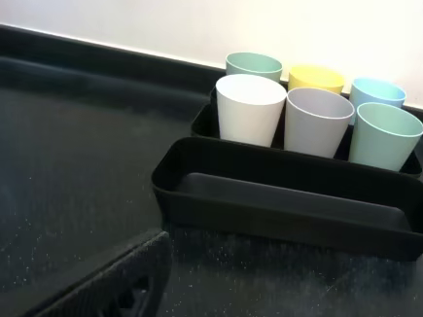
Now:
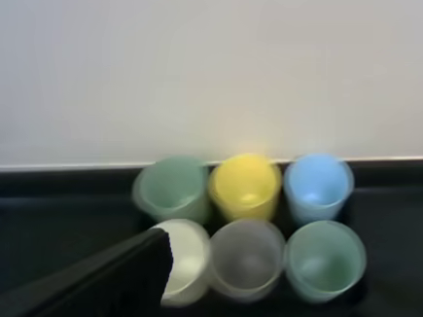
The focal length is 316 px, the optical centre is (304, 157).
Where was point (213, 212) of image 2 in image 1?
hidden
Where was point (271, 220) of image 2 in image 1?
hidden
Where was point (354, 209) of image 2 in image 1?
hidden
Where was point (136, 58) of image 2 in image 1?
out of view
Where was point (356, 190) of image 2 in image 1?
hidden
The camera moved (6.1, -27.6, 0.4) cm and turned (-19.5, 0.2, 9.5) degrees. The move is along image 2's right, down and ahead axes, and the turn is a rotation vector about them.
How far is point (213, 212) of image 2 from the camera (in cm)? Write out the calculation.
Same point in image 1: hidden, so can't triangulate
Depth ≈ 38.6 cm
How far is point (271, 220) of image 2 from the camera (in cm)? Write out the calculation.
Same point in image 1: hidden, so can't triangulate
Depth ≈ 39.3 cm
